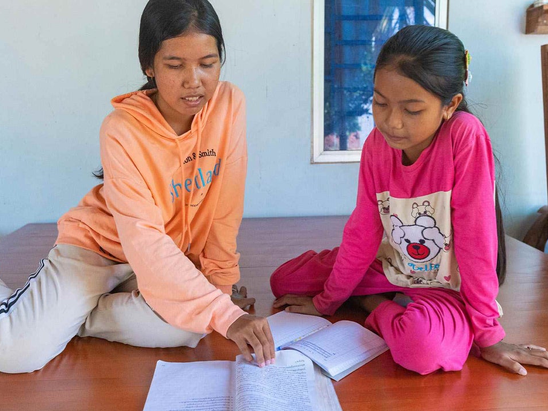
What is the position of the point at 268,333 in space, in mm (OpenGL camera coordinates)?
(-12, -276, -1143)

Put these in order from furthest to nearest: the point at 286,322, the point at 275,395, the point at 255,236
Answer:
the point at 255,236 > the point at 286,322 > the point at 275,395

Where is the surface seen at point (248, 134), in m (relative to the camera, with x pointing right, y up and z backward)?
(-0.12, 0.33, -2.44)

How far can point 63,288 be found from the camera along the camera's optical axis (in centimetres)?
135

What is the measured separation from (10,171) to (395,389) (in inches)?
78.1

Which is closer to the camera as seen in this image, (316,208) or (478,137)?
(478,137)

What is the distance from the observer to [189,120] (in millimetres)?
1428

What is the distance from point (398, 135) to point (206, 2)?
562 mm

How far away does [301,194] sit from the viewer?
99.9 inches

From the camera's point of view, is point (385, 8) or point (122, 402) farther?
point (385, 8)

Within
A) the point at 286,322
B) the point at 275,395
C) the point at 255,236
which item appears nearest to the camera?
the point at 275,395

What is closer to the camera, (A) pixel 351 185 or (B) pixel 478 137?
(B) pixel 478 137

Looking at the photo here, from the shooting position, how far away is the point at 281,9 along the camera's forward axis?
2.32 meters

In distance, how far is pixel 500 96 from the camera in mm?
2486

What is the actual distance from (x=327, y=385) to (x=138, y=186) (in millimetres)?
638

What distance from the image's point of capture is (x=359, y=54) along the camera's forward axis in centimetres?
239

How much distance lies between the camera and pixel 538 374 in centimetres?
120

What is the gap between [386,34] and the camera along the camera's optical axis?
7.89 ft

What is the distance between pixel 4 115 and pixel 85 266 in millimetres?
1273

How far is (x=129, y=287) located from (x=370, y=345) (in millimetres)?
703

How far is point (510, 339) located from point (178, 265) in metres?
0.87

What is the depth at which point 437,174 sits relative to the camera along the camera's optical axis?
1253mm

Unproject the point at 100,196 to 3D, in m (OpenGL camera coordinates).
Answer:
(-0.50, 0.03, -1.50)
